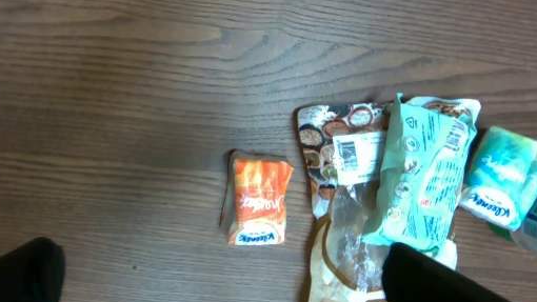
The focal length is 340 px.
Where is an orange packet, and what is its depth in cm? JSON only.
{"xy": [253, 225], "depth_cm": 27.7}
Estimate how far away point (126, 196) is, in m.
0.300
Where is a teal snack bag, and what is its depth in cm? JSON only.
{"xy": [433, 129], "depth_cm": 26.2}
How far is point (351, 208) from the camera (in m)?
0.279
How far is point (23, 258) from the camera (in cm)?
8.0
